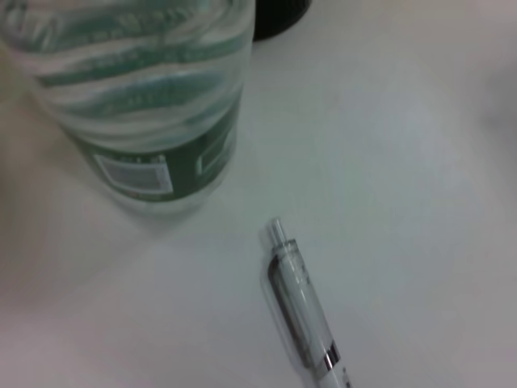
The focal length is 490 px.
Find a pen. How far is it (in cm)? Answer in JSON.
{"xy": [295, 294], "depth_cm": 19.8}
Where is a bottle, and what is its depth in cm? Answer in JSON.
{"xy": [139, 78], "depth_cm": 10.9}
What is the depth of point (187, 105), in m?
0.120
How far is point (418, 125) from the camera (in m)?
0.230
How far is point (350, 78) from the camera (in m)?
0.233
